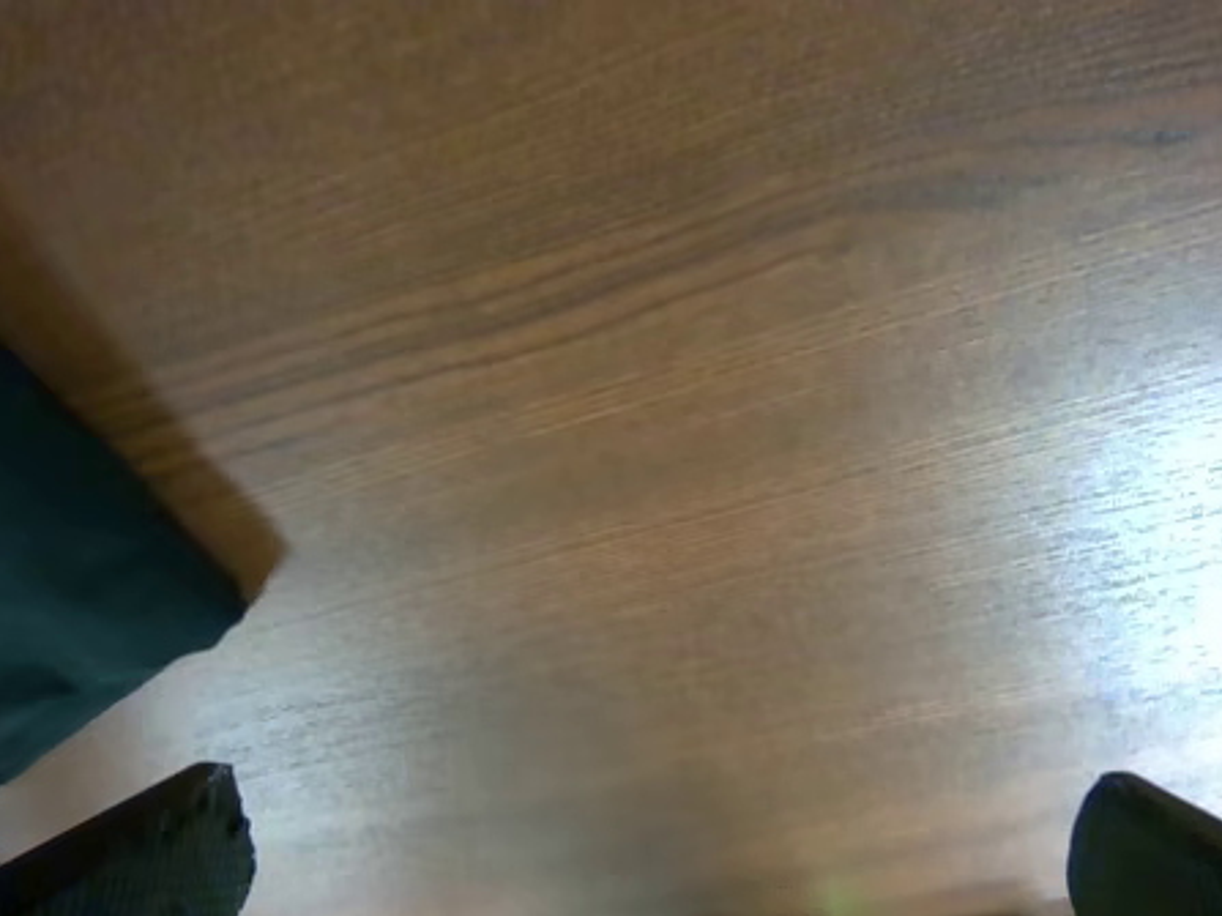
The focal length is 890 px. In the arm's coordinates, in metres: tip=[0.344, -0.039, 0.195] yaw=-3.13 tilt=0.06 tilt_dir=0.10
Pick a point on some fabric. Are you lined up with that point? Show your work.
Fabric: at (6, 586)
Going straight down, the gripper lands at: (702, 328)
Offset right in the image: about -0.242 m
Offset up in the image: about -0.089 m
Image right, in the arm's axes = (cos(yaw), sin(yaw)) = (cos(-3.13), sin(-3.13)) = (-1.000, -0.012)
Image up, in the arm's axes = (-sin(yaw), cos(yaw)) = (0.012, -1.000)
Move = offset right * image right + offset up * image up = -0.242 * (-1.000, -0.012) + (-0.089) * (0.012, -1.000) = (0.241, 0.092) m
Goal = tip + move = (0.344, -0.039) + (0.241, 0.092) = (0.585, 0.053) m
Distance to move = sqrt(0.241^2 + 0.092^2) = 0.258 m
Lined up (within 0.02 m)? 0.258 >= 0.02, so no
